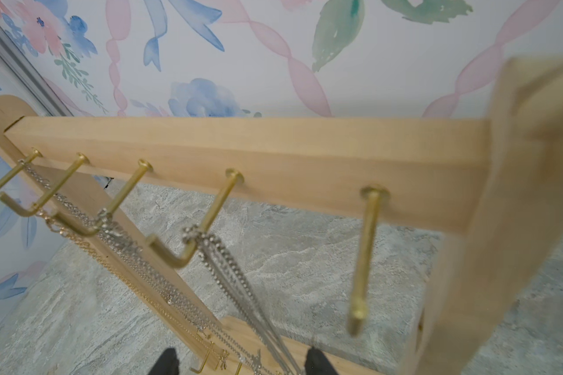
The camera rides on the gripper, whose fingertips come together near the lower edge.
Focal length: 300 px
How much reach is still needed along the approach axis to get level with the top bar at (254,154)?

1.5 cm.

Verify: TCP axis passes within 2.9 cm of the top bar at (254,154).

No.

